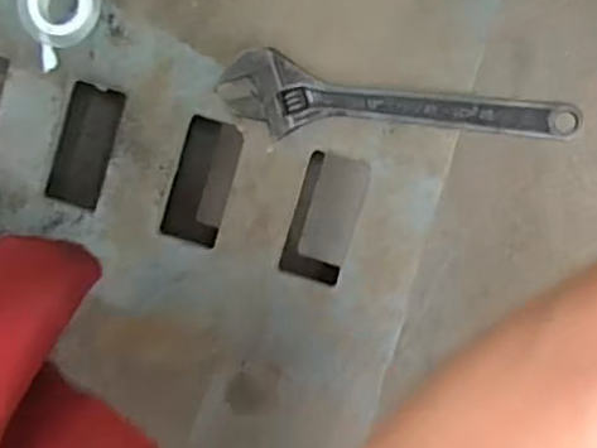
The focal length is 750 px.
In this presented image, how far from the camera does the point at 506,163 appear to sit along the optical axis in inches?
39.60

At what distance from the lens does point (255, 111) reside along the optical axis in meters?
0.61

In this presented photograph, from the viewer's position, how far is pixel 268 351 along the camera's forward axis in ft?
2.09

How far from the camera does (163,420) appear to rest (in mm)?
681

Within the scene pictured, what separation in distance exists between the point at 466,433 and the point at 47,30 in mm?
536

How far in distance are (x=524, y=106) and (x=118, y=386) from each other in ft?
1.39

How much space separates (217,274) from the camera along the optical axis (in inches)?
25.46

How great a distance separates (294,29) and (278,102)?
0.07 metres

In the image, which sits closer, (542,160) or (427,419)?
(427,419)

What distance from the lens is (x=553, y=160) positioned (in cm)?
99.6

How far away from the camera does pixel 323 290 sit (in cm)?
62.8

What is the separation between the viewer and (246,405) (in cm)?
64.4

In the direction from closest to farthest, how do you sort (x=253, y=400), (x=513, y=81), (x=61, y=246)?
(x=61, y=246)
(x=253, y=400)
(x=513, y=81)

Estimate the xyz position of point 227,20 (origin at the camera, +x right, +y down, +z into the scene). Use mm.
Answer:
(-58, -171, 629)

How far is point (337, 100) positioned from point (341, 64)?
0.04 metres

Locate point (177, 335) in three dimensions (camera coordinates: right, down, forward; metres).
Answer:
(-0.102, 0.094, 0.658)

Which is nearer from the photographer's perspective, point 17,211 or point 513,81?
point 17,211

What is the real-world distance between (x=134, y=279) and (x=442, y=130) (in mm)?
289

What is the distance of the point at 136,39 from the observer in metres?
0.64

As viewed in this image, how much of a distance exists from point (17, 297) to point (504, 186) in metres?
0.71

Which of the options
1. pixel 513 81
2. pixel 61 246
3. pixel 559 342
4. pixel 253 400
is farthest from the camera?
pixel 513 81

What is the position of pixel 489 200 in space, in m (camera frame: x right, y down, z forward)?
(0.265, -0.034, 1.021)

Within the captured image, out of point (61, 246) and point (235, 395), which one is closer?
point (61, 246)
